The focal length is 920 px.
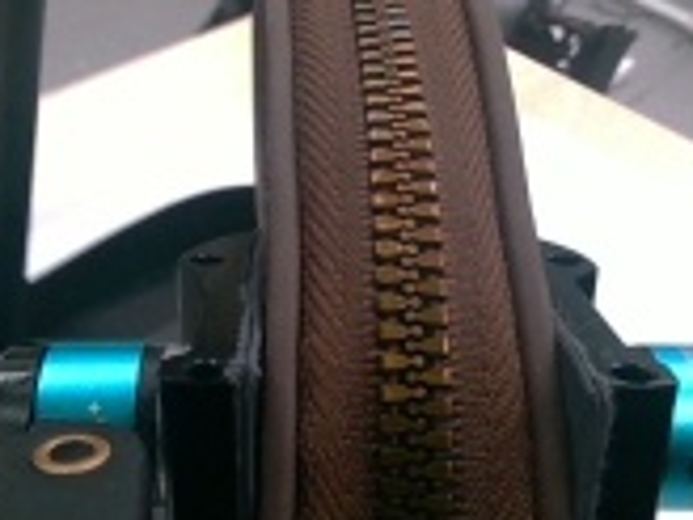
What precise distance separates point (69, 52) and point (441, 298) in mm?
1698

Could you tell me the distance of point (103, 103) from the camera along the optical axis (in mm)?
432

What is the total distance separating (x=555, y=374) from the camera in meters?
0.091

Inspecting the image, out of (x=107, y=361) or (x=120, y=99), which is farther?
(x=120, y=99)

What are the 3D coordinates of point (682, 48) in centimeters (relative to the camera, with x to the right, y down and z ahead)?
(91.9, -57.9, 260.4)

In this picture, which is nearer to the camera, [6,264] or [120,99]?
[6,264]

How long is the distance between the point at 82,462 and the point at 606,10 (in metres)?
2.763

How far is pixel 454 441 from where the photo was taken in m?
0.088

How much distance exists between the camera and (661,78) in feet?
7.955

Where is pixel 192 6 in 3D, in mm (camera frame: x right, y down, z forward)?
(-326, -530, 1933)

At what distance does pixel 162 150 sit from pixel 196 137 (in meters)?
0.019

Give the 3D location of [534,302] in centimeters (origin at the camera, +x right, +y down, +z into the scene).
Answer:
(1.9, 0.4, 9.3)

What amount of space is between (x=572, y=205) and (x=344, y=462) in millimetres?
375

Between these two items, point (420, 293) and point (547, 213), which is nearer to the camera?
point (420, 293)

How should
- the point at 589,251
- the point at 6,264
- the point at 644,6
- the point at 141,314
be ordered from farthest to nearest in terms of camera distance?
the point at 644,6
the point at 589,251
the point at 141,314
the point at 6,264

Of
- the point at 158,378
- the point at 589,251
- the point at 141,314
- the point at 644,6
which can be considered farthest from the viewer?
the point at 644,6

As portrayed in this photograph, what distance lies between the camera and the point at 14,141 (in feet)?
0.667

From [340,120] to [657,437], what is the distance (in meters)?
0.045

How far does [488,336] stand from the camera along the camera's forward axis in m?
0.091

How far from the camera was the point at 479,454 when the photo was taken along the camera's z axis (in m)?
0.088

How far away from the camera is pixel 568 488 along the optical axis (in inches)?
3.48

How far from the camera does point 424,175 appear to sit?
97 mm

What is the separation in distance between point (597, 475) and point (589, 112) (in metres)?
0.496
